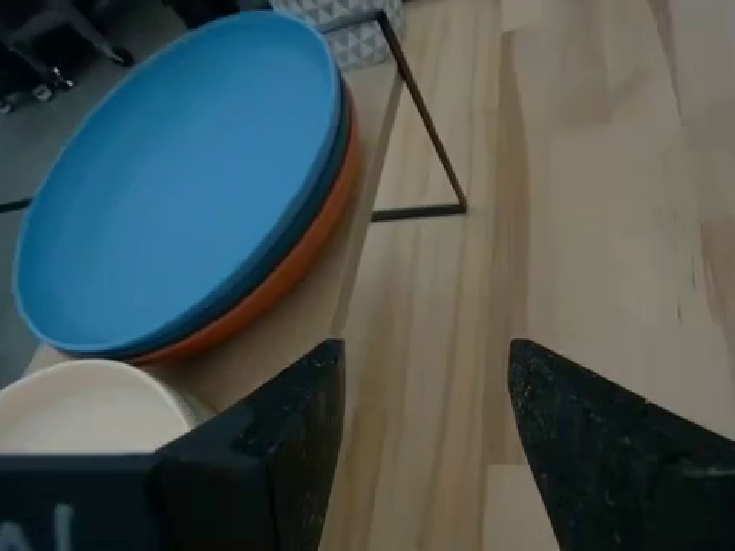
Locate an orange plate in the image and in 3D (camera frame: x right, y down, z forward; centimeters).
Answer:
[299,265], at (-2.7, -0.4, 20.5)

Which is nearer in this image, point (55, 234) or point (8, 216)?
point (55, 234)

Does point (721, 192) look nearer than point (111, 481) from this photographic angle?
No

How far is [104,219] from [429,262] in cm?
22.0

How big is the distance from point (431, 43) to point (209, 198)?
1.260 ft

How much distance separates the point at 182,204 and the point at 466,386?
20.1 centimetres

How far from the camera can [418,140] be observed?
45.7 cm

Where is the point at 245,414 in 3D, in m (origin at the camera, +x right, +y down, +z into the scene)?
(-0.017, 0.020, 0.071)

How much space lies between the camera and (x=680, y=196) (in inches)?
12.71

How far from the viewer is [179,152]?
10.45 inches

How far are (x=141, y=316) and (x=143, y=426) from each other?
0.048 metres

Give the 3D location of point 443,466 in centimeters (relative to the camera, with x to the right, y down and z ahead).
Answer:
(4.7, 11.6, 29.9)

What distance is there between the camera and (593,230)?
338mm

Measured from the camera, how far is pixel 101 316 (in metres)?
0.223

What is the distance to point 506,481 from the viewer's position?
28.0 centimetres

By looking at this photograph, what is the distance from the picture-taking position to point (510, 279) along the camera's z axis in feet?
1.134

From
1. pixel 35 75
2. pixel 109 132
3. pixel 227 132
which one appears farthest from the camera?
pixel 35 75

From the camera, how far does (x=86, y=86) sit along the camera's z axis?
273.6 cm
